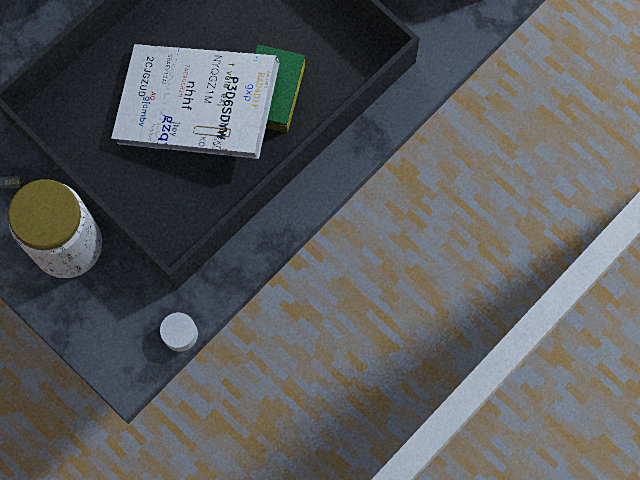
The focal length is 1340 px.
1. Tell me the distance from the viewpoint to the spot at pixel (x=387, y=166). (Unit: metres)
2.31 meters
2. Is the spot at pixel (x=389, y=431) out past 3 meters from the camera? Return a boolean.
false
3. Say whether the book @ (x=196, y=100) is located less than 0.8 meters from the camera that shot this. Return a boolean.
false
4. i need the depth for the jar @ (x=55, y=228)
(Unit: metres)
1.43 meters
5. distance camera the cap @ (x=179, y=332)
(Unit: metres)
1.52 meters
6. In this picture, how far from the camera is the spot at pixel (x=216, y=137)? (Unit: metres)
1.55 meters
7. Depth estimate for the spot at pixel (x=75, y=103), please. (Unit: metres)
1.61 meters
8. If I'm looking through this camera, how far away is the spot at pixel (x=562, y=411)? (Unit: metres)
2.20 meters
